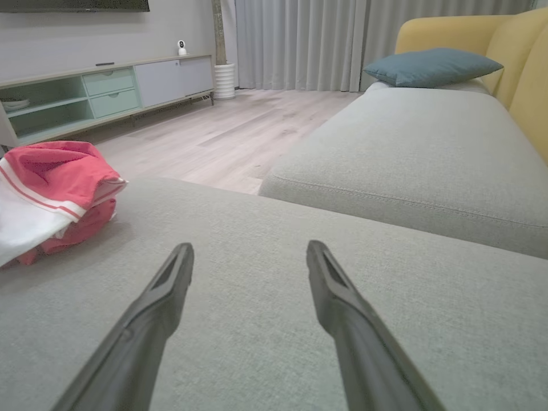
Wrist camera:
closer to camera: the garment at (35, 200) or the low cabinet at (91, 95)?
The garment.
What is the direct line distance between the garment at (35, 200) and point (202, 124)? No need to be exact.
About 7 feet.
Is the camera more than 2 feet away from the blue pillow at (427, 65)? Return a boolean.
True
